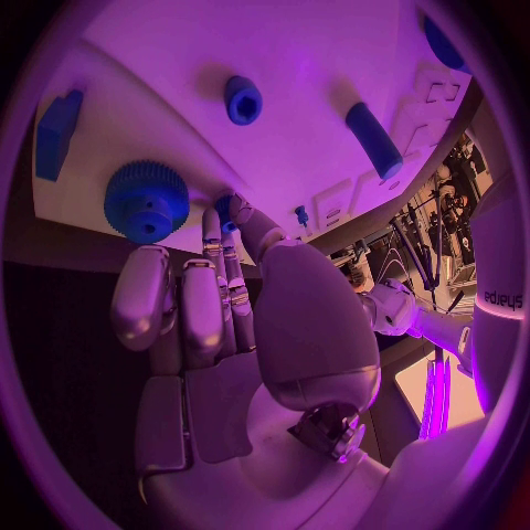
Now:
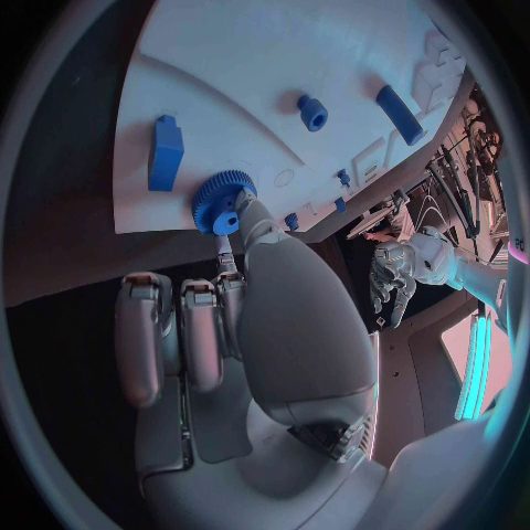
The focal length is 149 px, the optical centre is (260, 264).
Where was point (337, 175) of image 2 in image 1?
[294, 211]
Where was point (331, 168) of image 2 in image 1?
[287, 200]
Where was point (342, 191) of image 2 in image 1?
[301, 231]
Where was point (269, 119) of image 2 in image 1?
[184, 103]
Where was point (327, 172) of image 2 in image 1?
[282, 205]
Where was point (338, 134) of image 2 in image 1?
[293, 154]
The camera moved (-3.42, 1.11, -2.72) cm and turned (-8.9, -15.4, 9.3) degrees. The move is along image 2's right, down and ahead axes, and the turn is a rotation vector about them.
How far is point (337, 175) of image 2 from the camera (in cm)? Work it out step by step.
Match in image 1: (294, 211)
Lens distortion: too large to triangulate
Estimated depth ~ 18.0 cm
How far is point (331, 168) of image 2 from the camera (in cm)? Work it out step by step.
Match in image 1: (287, 200)
Lens distortion: too large to triangulate
Estimated depth ~ 15.8 cm
